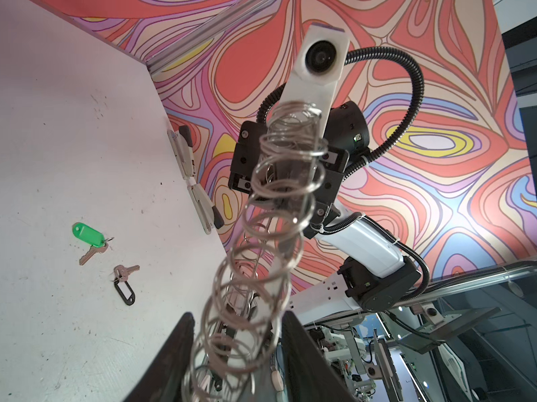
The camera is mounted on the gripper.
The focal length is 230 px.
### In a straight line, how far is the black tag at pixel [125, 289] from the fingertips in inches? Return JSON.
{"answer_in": 13.1}

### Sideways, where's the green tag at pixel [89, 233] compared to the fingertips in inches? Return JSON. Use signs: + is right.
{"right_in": -8.7}

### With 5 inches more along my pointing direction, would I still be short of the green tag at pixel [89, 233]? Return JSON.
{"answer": true}

